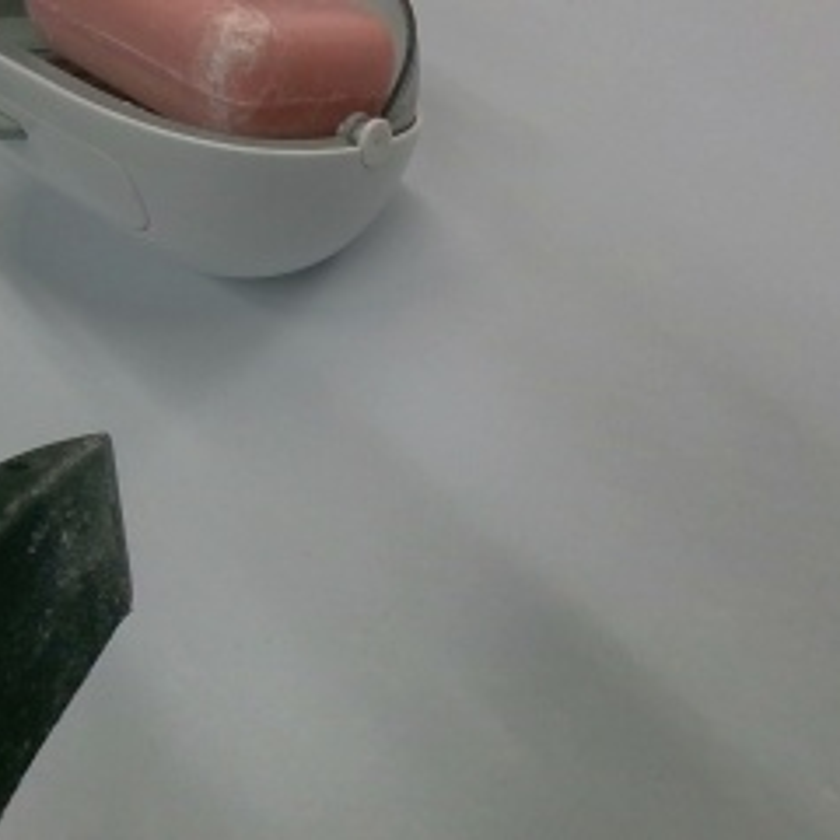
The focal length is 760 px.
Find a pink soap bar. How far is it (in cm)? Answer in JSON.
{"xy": [253, 68], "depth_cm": 15.2}
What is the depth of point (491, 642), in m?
0.15
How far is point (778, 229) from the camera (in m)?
0.20
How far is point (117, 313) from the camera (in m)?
0.20
